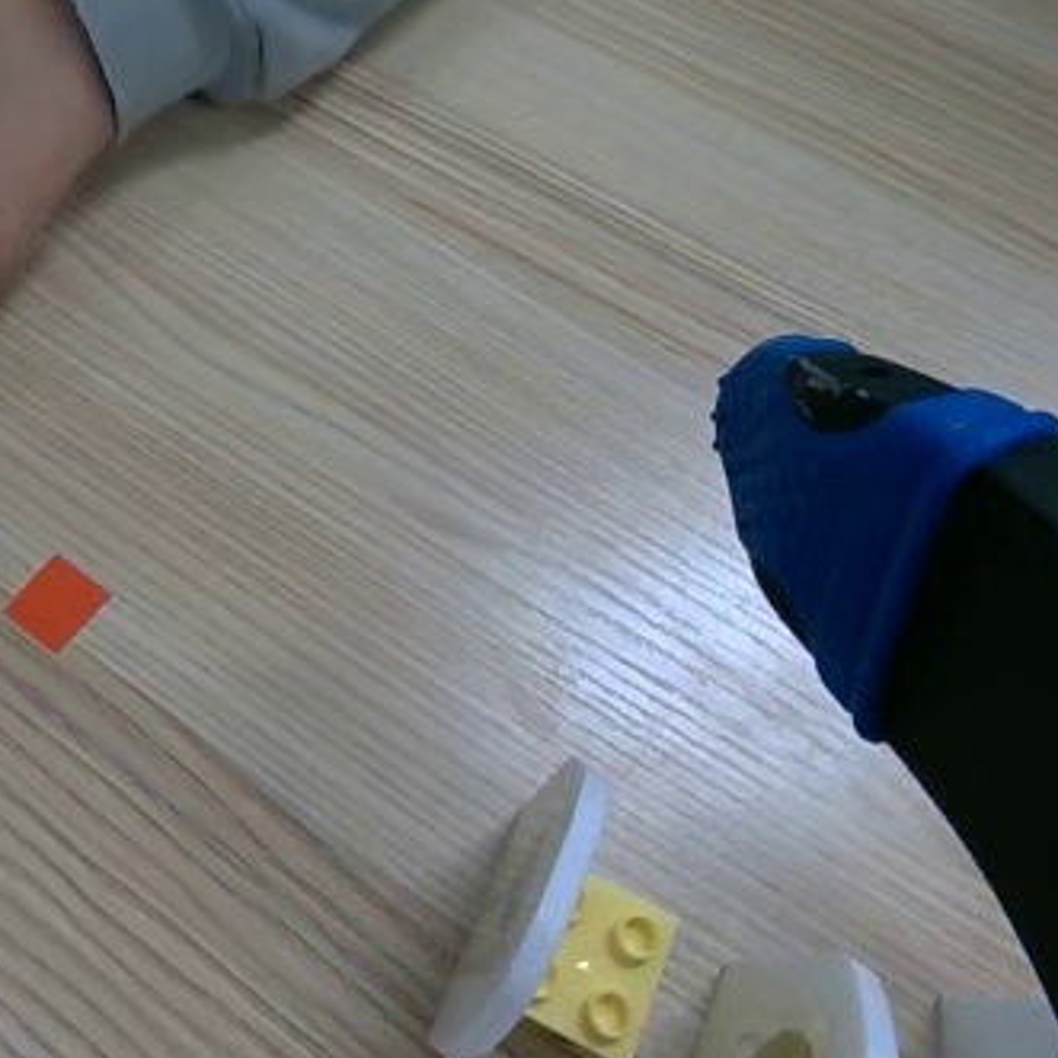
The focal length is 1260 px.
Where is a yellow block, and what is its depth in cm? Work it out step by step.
Pixel: (599, 986)
Opposite edges: (576, 1044), (641, 898)
Size in the image = √((641 - 576)² + (1044 - 898)²) = 160 px
Real size ≈ 3.2 cm
Distance from the camera = focal length · real size / size in the image = 1260 · 3.2 / 160 = 25.2 cm
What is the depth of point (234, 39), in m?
0.357
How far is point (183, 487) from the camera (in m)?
0.334
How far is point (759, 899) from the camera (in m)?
0.287
